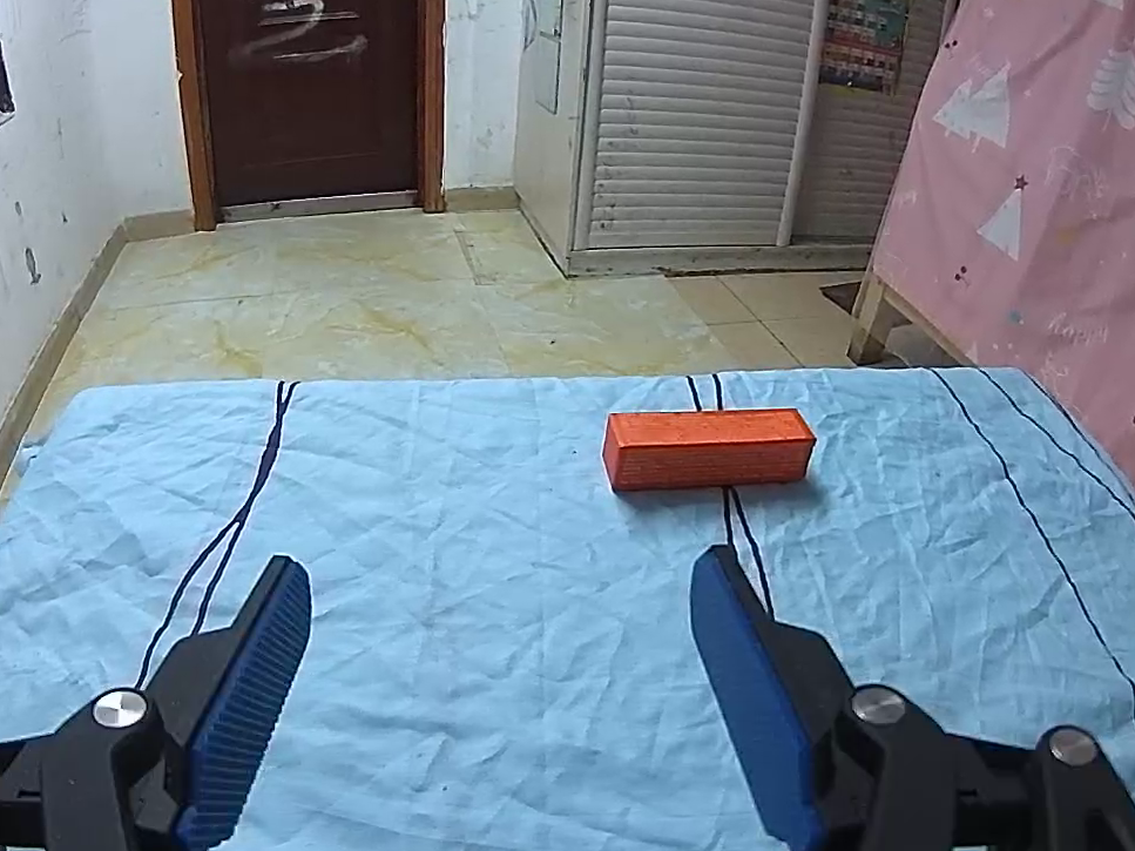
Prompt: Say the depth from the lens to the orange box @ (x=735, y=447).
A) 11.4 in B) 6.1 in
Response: A) 11.4 in

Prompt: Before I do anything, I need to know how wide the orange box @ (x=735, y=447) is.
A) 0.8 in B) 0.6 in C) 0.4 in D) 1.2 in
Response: D) 1.2 in

